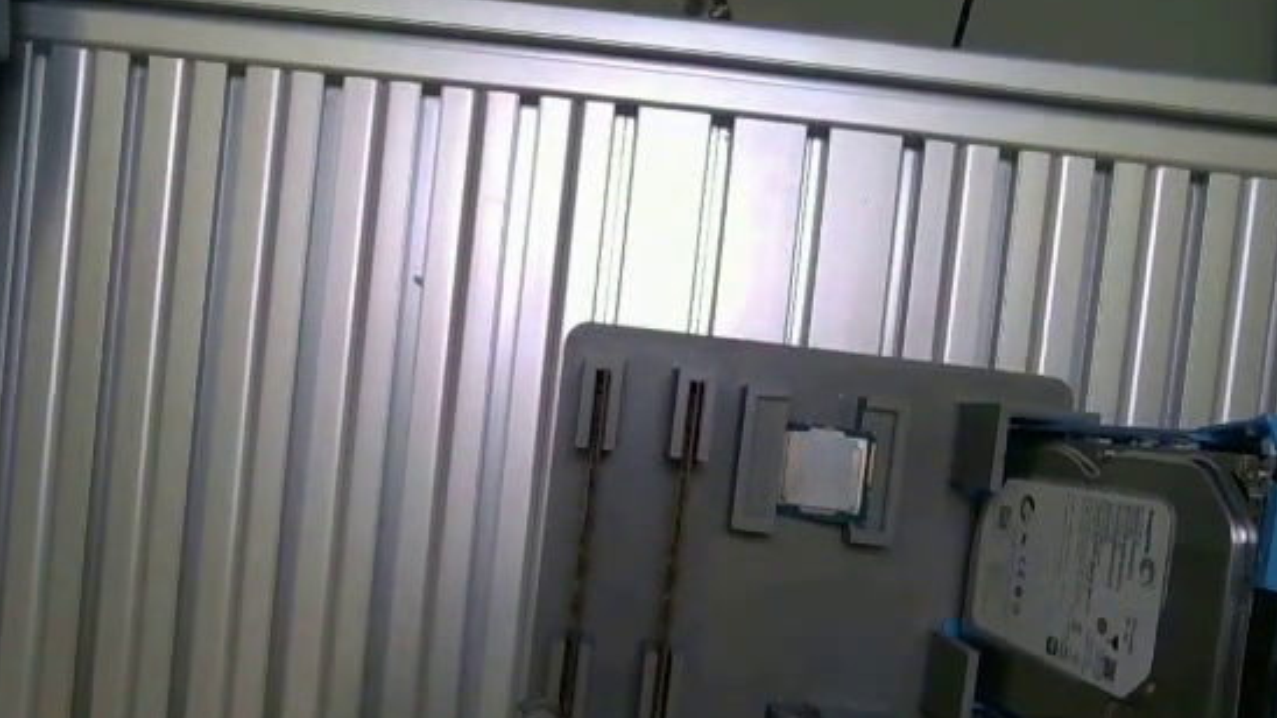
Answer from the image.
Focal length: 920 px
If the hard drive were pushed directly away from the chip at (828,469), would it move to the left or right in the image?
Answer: right
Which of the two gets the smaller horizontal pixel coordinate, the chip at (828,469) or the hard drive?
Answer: the chip
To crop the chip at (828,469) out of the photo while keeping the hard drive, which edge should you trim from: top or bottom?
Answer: top
